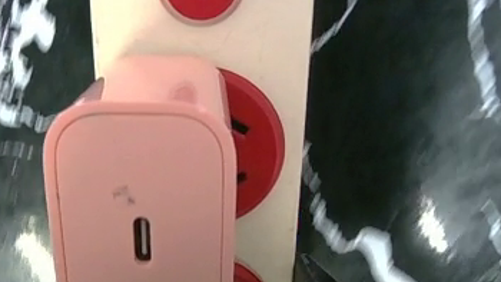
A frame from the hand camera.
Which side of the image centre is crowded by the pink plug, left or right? left
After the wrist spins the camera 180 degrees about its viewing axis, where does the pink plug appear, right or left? right
